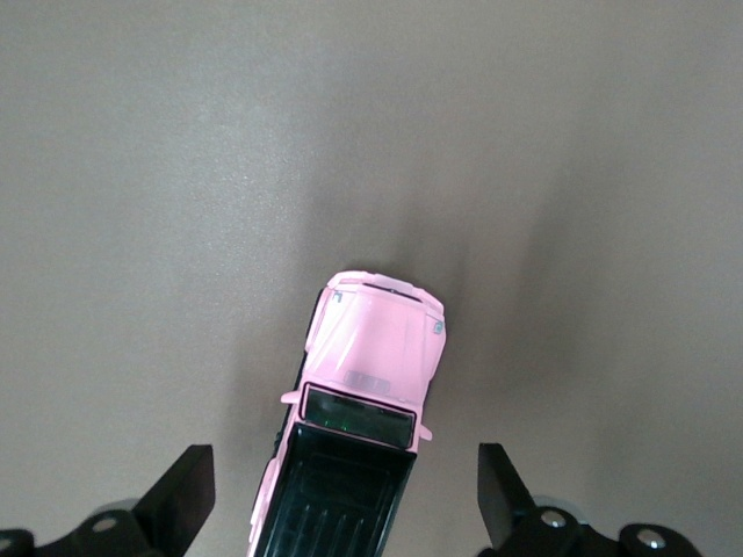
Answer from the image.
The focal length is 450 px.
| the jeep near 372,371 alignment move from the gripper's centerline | right: 0.9 centimetres, up: 2.9 centimetres |
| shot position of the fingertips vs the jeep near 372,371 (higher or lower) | lower |
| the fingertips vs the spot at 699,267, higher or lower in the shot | lower |
